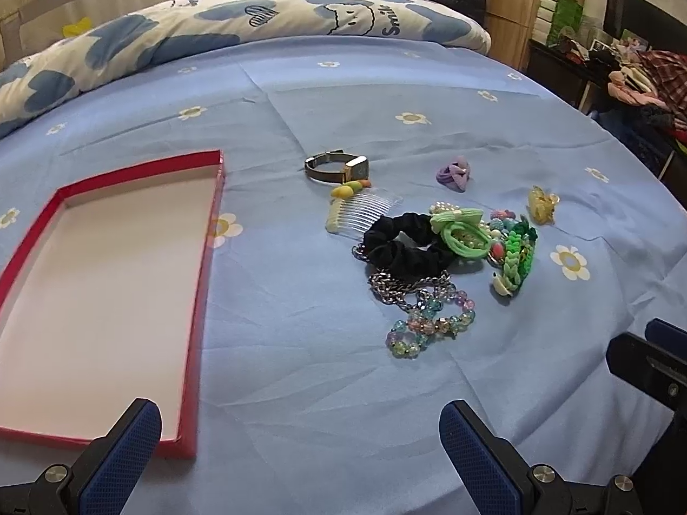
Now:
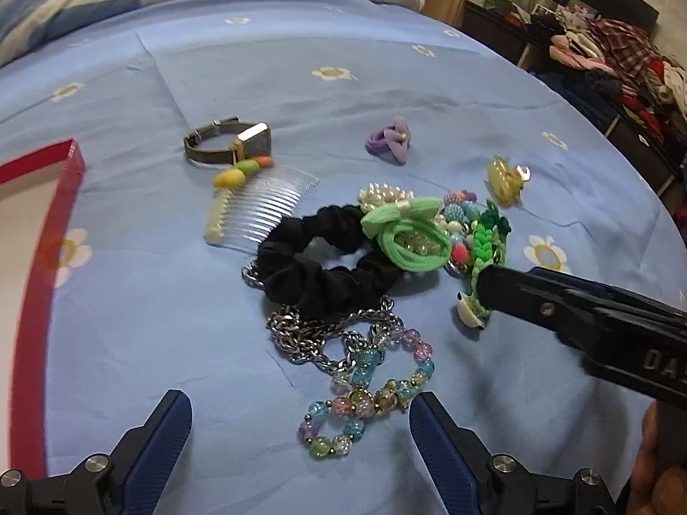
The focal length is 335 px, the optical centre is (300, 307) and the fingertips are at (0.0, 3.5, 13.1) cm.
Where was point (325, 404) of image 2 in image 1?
[404, 323]
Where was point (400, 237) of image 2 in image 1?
[455, 233]
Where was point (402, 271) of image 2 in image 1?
[456, 255]
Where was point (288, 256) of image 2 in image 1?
[384, 240]
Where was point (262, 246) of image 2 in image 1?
[366, 233]
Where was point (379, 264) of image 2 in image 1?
[441, 249]
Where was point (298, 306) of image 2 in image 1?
[389, 268]
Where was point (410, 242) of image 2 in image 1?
[462, 238]
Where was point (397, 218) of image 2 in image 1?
[453, 220]
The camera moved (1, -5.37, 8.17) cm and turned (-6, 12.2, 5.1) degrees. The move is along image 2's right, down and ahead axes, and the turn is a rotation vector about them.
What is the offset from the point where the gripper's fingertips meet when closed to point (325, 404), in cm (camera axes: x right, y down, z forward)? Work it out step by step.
Same point in image 1: (404, 323)
Lens distortion: small
Corrected for the turn = (404, 323) rotated by (6, -12.2, -5.1) degrees = (329, 282)
Shift in y = 282 − 404 = -122 px
Pixels from centre = 282 − 307 = -25 px
Depth = (focal length × move down − pixels from centre × move ahead) / shift = (335 × (-5.37) − (-25) × 8.17) / (-122) = (-1798.95 − (-204.25)) / (-122) = -1594.7 / (-122) = 13.1 cm
Right of the camera = (x − centre x) × depth / focal length = (325 − 300) × 13.1 / 335 = 1.0 cm
Down from the camera = (y − centre y) × depth / focal length = (404 − 307) × 13.1 / 335 = 3.8 cm
From the fingertips = (right, down, depth) − fingertips = (1.0, 3.8, 13.1) − (0.0, 3.5, 13.1) = (1.0, 0.3, 0.0) cm
If I closed now, would that point be between the fingertips? yes
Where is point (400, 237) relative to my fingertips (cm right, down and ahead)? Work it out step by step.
Same point in image 1: (455, 233)
Lens distortion: too large to triangulate
Estimated depth ≈ 16.4 cm
Right of the camera ≈ 5.1 cm
Down from the camera ≈ -3.6 cm
From the fingertips = (right, down, depth) − fingertips = (5.1, -3.6, 16.4) − (0.0, 3.5, 13.1) = (5.1, -7.1, 3.3) cm
If I closed now, would that point be between the fingertips? no
